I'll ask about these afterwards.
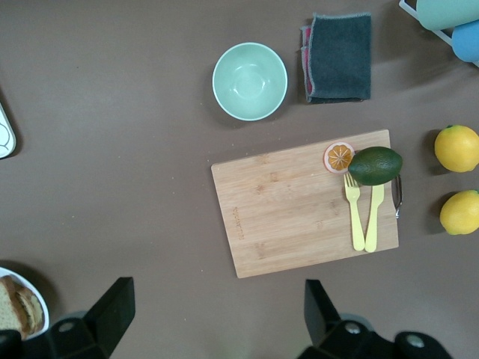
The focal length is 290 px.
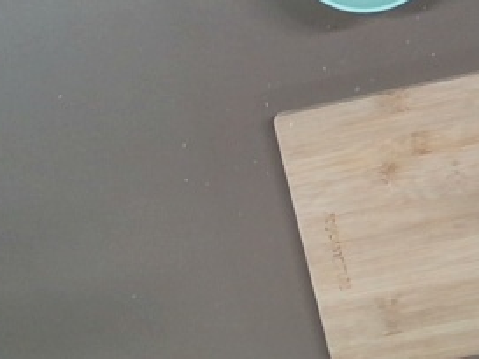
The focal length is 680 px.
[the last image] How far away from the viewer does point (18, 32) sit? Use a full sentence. The picture puts point (18, 32) at a depth of 22 inches.
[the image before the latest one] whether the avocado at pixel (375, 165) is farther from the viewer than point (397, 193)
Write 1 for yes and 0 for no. 0
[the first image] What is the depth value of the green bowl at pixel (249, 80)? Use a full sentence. The distance from the camera to the green bowl at pixel (249, 80) is 20 inches.
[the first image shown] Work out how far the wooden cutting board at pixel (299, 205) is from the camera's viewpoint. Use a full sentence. The wooden cutting board at pixel (299, 205) has a depth from the camera of 22 inches.
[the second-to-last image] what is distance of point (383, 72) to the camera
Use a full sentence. From where the picture was taken, point (383, 72) is about 20 inches away.
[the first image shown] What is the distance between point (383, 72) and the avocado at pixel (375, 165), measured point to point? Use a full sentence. The direct distance between point (383, 72) and the avocado at pixel (375, 165) works out to 7 inches.
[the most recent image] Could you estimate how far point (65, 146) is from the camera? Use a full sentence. Seen from the camera, point (65, 146) lies at a depth of 23 inches.
